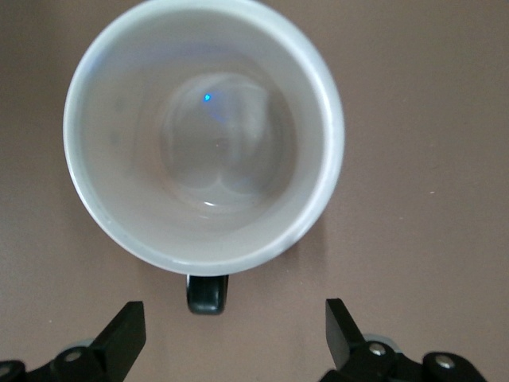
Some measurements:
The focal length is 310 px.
In camera coordinates, the cup near (203, 138) has a depth of 187mm.
The side-to-side move that centers the gripper on the cup near (203, 138) is 21mm left.
